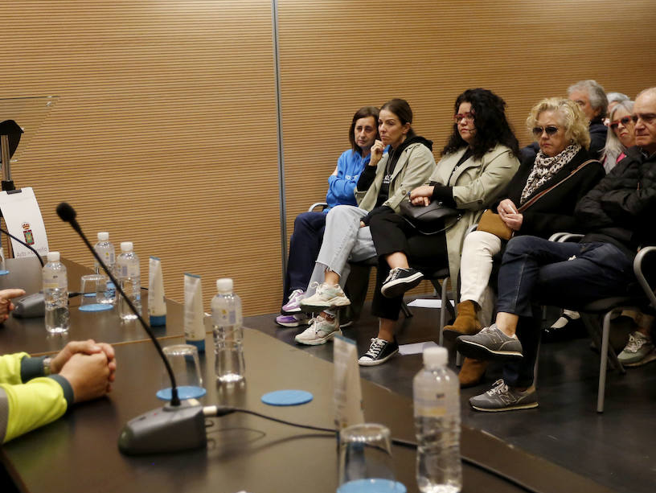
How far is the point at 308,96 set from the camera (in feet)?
21.0

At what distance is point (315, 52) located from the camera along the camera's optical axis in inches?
252

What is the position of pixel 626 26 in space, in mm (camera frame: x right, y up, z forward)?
(2145, 1581, 7294)

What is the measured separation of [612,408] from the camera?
3.98 metres

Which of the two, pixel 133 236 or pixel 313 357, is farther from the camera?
pixel 133 236

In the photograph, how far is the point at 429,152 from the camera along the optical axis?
5.54 meters

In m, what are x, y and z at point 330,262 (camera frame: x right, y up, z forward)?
(0.01, -0.09, 5.24)

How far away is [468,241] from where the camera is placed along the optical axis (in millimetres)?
4530

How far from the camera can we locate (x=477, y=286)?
4.35 meters

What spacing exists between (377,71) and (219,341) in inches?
183

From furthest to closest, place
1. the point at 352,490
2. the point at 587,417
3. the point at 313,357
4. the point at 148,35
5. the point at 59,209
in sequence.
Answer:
the point at 148,35 > the point at 587,417 > the point at 313,357 > the point at 59,209 > the point at 352,490

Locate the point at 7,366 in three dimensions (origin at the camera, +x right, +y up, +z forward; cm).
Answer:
(-69, -26, 205)

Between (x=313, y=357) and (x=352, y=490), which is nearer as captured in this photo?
(x=352, y=490)

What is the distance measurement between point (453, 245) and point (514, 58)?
8.33 feet

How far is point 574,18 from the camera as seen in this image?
713 centimetres

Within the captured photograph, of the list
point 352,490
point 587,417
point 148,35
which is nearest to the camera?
point 352,490

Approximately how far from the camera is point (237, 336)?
2144 millimetres

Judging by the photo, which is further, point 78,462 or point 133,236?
point 133,236

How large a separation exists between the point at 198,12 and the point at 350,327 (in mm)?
2203

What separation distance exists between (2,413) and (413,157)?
158 inches

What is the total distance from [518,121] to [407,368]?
2.94 metres

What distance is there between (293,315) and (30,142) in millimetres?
1904

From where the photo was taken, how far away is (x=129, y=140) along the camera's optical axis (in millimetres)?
6041
